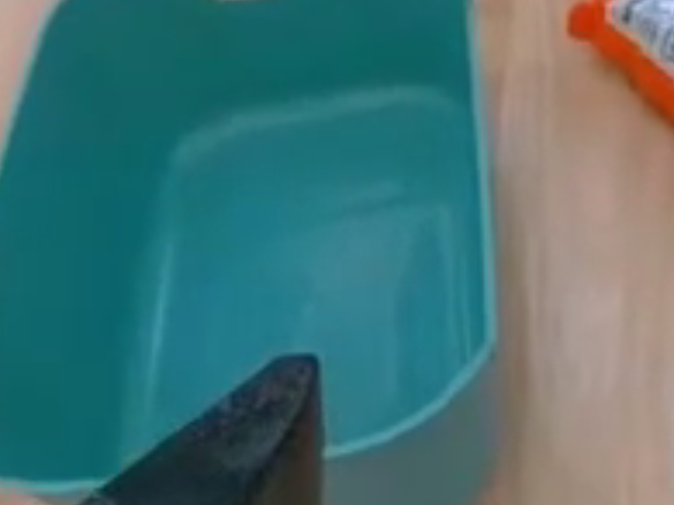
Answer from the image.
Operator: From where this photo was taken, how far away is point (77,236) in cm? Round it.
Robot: 37
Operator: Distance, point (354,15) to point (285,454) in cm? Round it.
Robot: 33
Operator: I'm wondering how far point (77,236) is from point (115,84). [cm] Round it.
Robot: 6
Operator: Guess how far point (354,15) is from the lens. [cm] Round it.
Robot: 40
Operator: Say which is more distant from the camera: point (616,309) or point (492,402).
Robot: point (616,309)
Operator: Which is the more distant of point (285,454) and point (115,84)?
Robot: point (115,84)
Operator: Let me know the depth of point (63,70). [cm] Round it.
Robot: 38
